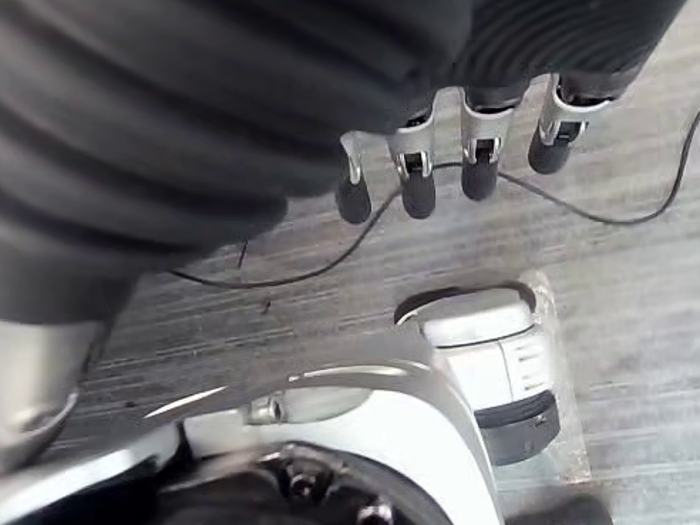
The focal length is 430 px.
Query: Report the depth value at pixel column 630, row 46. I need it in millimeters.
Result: 76
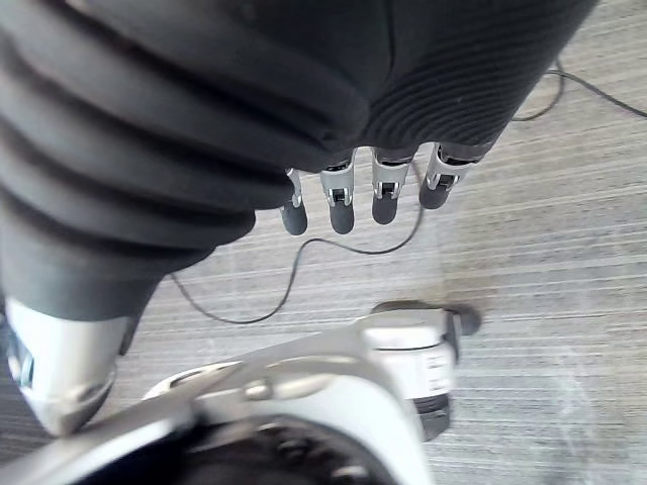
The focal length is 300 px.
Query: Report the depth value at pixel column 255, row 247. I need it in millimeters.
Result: 699
